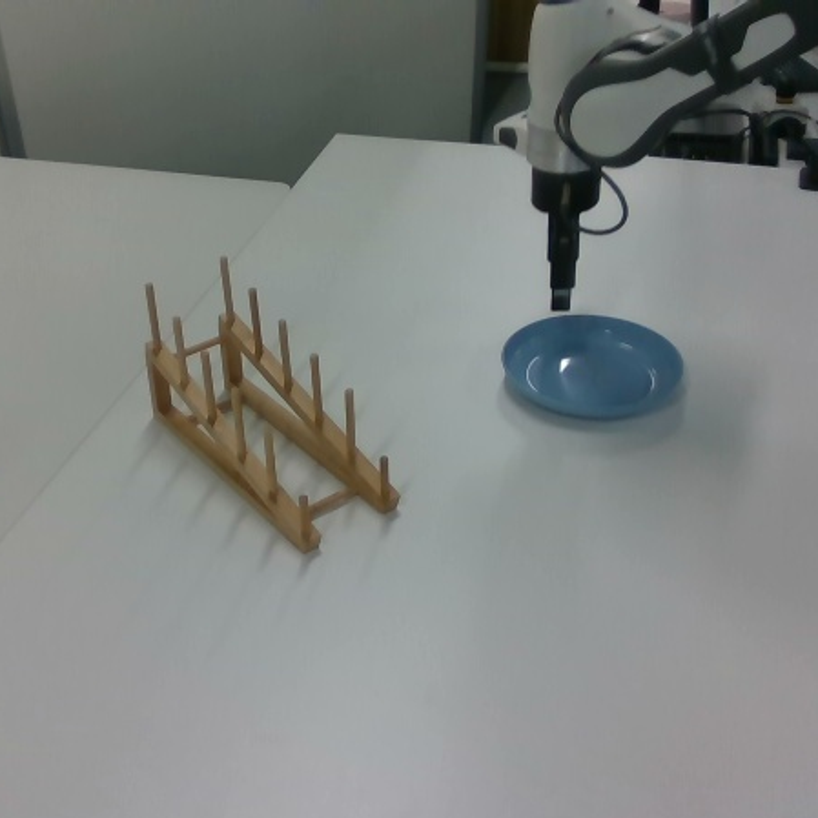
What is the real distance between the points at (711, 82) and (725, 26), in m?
0.048
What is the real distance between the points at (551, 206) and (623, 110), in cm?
21.4
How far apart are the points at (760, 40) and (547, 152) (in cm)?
27.4
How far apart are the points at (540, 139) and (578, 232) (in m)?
0.128
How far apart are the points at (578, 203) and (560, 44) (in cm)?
18.2
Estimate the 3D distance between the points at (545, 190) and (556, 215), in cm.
3.2
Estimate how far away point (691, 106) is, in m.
1.001
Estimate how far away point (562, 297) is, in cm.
128.0
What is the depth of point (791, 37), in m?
0.932
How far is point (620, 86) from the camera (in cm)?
102.0
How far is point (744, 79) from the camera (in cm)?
96.8
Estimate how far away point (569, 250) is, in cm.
123.4
